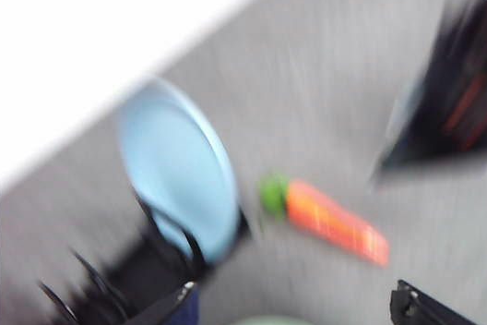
fingertip plane to the smooth orange-red tapered toy carrot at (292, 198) (millimetres): 378
the smooth orange-red tapered toy carrot lateral displacement from the fingertips (millimetres): left by 4
